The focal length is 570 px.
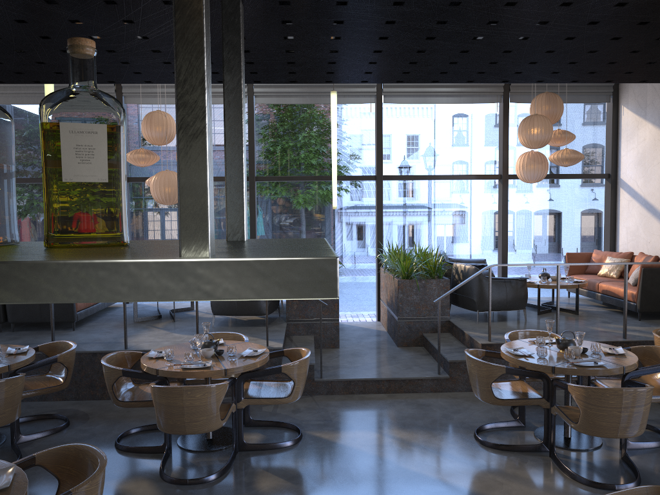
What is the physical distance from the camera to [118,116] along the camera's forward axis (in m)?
0.74

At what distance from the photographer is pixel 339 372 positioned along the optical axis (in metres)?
6.42

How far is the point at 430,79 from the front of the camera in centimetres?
140

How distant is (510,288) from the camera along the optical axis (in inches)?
288

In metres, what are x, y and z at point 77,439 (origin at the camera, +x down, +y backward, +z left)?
(1.70, -5.06, 2.23)

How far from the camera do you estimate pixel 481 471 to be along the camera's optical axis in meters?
4.35

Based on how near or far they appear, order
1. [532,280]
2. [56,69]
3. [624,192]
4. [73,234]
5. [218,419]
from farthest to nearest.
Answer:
[624,192] → [532,280] → [218,419] → [56,69] → [73,234]

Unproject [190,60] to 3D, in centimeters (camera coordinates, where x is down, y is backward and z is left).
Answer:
(-18, -55, 13)

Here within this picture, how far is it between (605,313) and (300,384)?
5130 mm

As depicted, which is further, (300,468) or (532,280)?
(532,280)

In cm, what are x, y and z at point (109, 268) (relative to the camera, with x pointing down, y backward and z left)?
(2, -53, 21)

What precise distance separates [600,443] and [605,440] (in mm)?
135

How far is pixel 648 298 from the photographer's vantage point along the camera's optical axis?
7313 mm

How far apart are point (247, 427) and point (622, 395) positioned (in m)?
3.16

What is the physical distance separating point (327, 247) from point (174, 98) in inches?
358

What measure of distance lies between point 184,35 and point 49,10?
1.62ft

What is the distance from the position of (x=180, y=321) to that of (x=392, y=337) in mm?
2916

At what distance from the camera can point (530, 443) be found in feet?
15.9

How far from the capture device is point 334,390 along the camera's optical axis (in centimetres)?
620

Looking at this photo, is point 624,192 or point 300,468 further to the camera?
point 624,192

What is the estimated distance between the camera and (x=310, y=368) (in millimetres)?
6182

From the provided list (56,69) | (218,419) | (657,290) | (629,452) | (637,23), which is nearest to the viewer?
(637,23)

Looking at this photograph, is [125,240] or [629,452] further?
[629,452]
